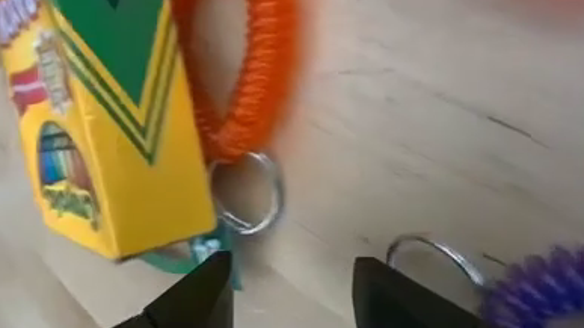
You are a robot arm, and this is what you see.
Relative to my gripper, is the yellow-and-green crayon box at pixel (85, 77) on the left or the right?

left

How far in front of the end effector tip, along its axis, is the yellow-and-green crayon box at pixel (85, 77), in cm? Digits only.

1.2

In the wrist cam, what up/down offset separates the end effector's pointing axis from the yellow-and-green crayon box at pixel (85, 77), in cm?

up 4.1

